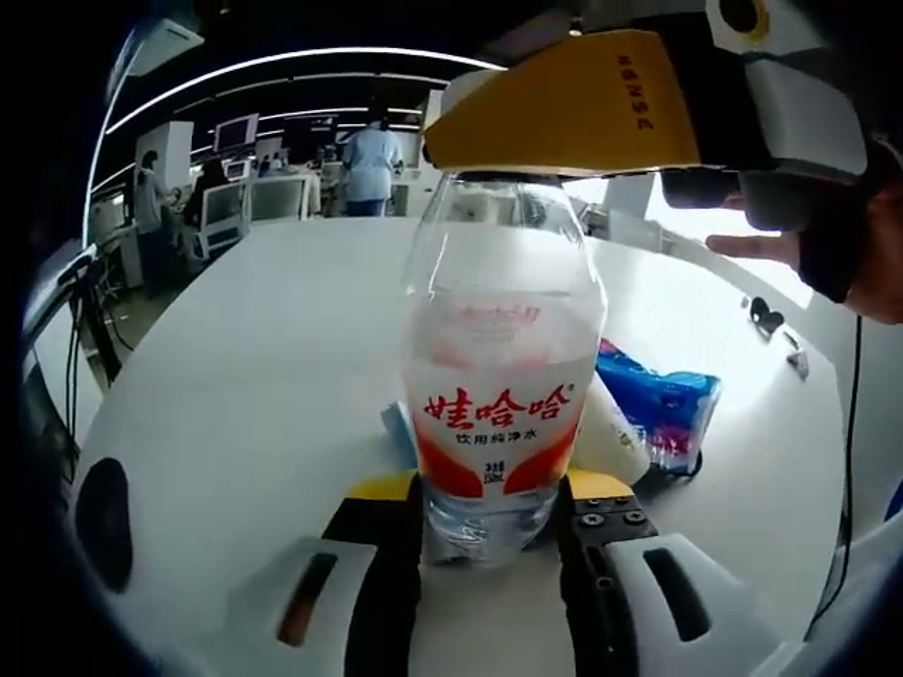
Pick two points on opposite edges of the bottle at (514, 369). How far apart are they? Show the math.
True size ≈ 4.8 cm
Edge pixels: (404, 365), (593, 373)
Size in the image = √((593 - 404)² + (373 - 365)²) = 189 px
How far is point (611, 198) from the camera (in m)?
2.719
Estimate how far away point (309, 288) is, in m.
0.356
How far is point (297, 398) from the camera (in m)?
0.199
